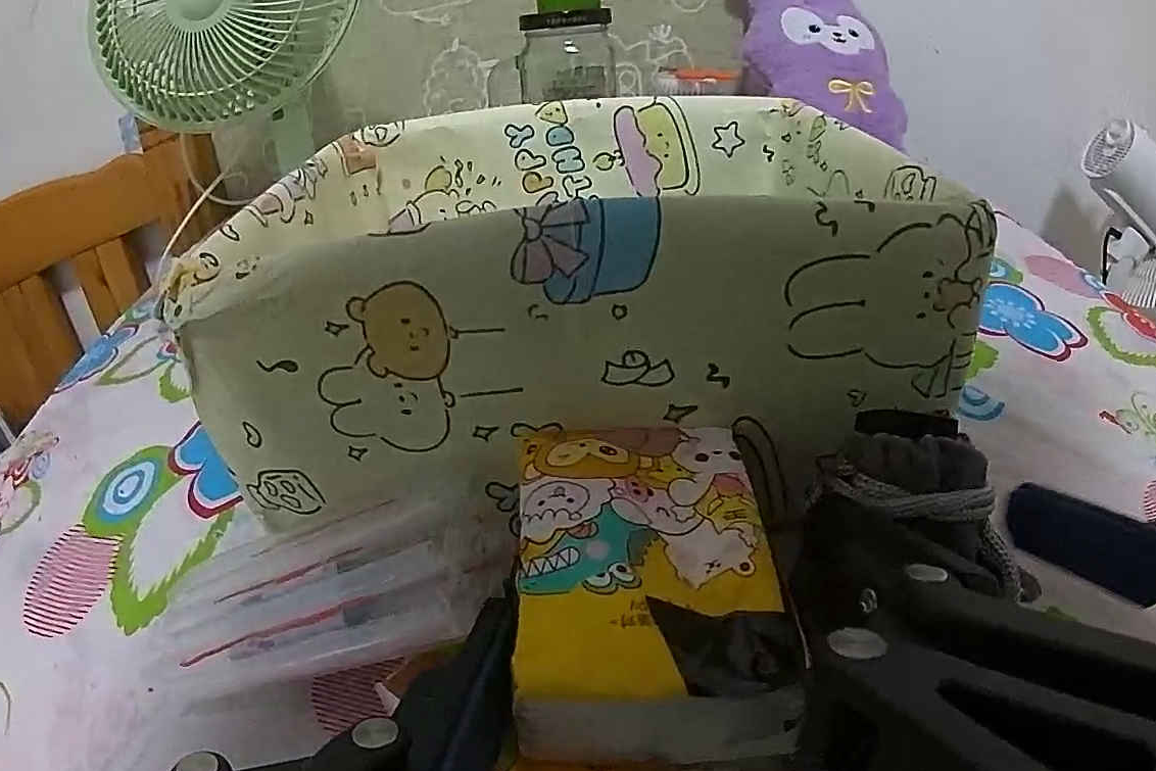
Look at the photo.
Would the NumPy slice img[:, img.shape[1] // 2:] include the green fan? no
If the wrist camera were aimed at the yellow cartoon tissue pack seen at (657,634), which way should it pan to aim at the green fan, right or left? left
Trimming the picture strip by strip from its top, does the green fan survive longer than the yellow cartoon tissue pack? no
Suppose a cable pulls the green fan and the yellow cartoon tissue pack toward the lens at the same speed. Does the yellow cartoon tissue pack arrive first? yes
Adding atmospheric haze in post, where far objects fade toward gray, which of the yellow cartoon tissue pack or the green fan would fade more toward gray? the green fan
